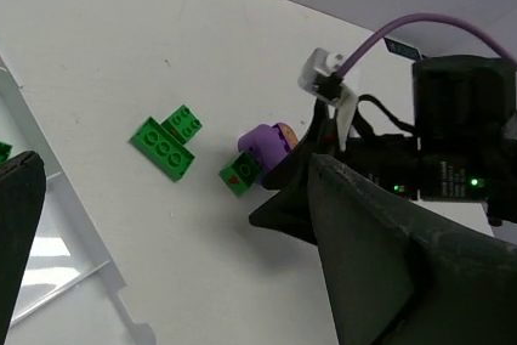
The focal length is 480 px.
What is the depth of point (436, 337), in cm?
7.1
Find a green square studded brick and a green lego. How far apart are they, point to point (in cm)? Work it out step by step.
Green square studded brick: at (182, 124), depth ≈ 49.6 cm
Green lego: at (155, 142), depth ≈ 47.7 cm
Offset across the image ≈ 3.2 cm
Depth offset = 49.6 − 47.7 = 1.9 cm
Straight-line distance = √(offset across the image² + depth offset²) = √(3.2² + 1.9²) = 3.7 cm
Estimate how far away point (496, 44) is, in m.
0.836
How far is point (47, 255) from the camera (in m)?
0.379
